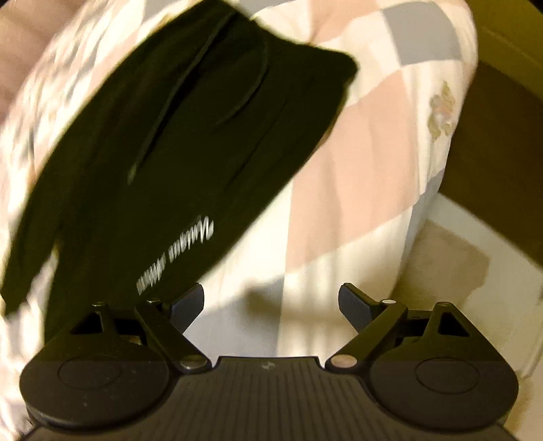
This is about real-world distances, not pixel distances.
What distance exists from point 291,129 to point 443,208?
709 mm

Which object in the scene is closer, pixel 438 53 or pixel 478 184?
pixel 438 53

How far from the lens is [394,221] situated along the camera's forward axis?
0.647ft

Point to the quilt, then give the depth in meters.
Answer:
(356, 163), 0.207 meters

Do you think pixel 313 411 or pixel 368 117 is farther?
pixel 368 117

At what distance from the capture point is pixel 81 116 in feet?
1.045

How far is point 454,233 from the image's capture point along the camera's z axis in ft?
2.167

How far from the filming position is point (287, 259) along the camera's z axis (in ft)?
0.680

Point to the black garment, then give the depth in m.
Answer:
(190,136), 0.243 m

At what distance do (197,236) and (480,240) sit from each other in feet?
2.849

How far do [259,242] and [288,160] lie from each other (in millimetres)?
75

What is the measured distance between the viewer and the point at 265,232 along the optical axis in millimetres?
213

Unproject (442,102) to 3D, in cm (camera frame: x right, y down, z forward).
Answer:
(18.3, -13.8, 19.8)

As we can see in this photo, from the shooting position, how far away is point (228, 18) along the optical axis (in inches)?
10.30

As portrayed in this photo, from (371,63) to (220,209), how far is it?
0.217 metres

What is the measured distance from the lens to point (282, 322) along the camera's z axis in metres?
0.203

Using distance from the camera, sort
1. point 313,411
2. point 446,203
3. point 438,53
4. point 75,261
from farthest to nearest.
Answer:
point 446,203 > point 75,261 > point 438,53 > point 313,411

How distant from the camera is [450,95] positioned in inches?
7.89

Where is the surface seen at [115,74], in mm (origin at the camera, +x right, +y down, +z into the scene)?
(-261, -265, 309)
